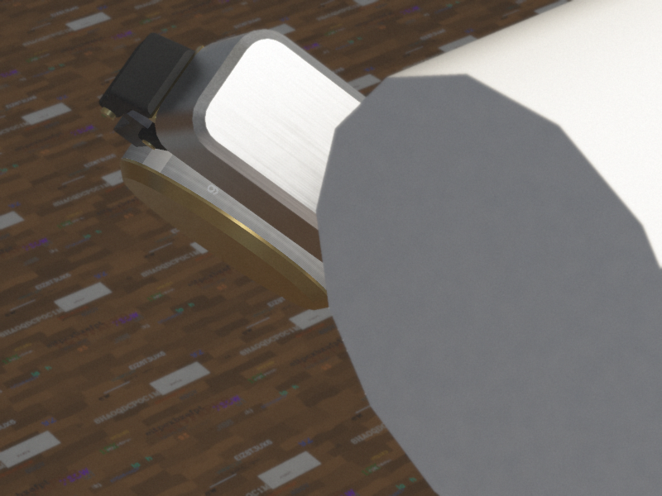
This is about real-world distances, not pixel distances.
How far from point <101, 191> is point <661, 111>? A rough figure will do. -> 210 centimeters.
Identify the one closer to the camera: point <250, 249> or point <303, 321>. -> Point <250, 249>.
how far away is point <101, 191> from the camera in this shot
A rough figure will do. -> 235 centimeters.
